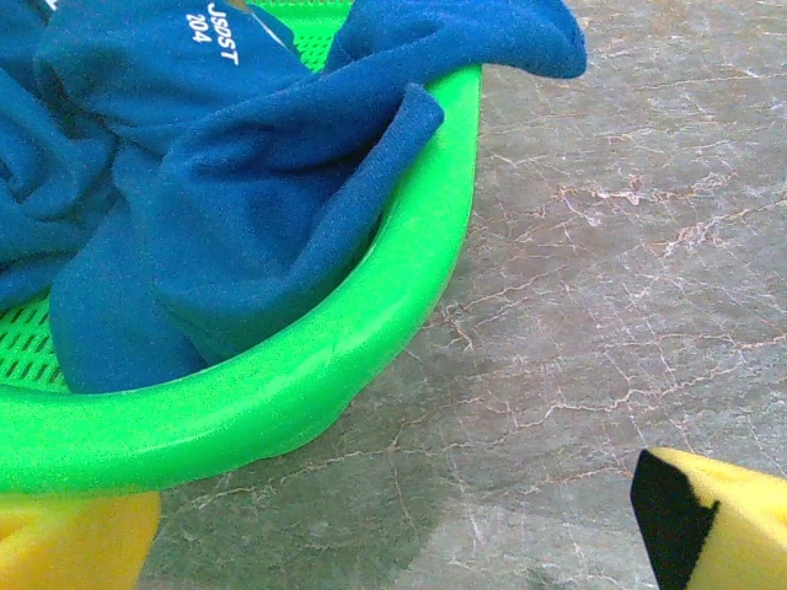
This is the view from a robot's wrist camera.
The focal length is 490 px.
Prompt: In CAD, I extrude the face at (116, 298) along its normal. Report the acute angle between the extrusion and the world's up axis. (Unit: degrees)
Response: 15 deg

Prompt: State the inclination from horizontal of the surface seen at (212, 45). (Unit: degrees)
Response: 29 deg

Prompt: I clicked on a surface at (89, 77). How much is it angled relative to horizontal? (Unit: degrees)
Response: 81 deg

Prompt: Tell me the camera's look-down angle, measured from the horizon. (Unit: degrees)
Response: 52 deg

